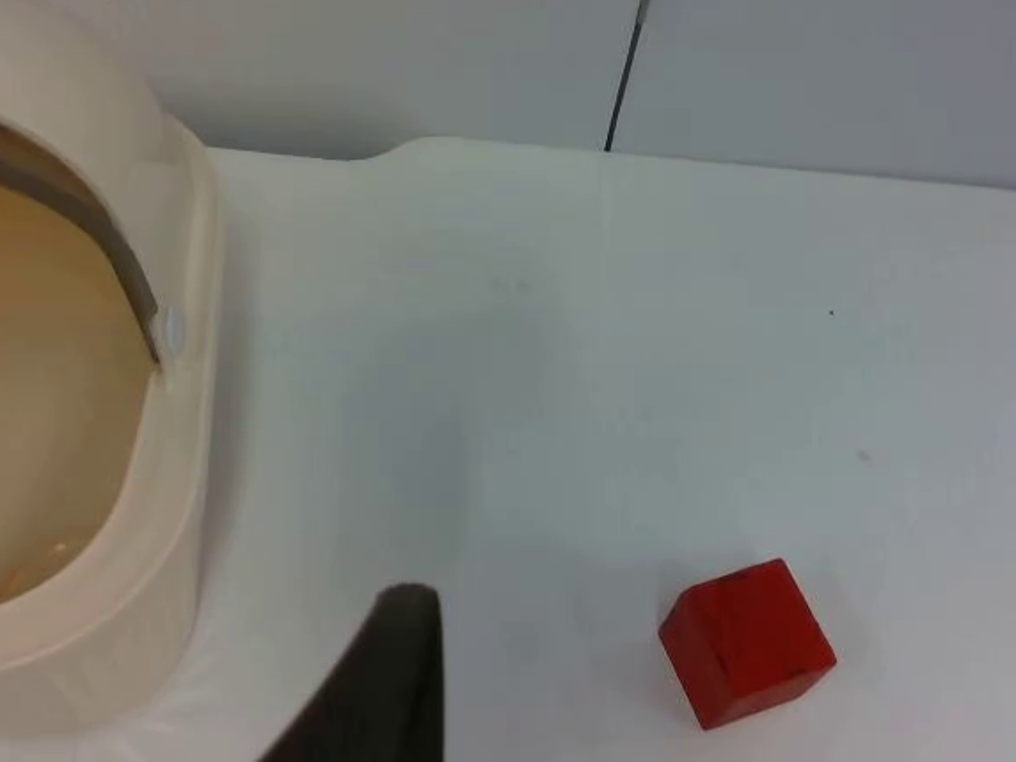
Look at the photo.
gripper opening for the red cube-shaped block: 6.9 cm
estimated 3D distance, the box near (173,443) to the red cube-shaped block near (750,638): 24.7 cm
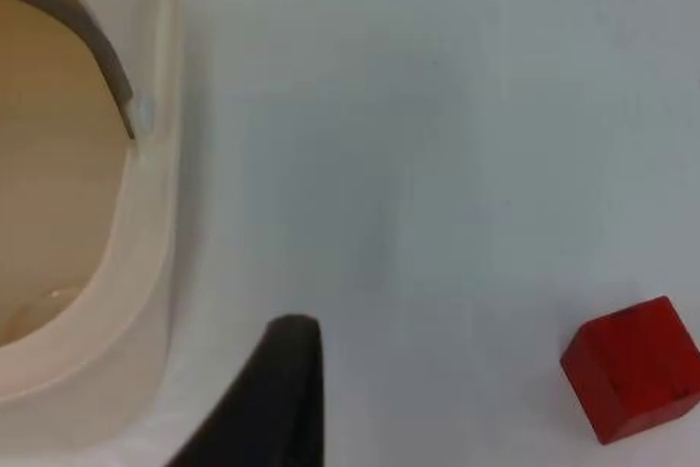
gripper opening for the red block: 6.9 cm
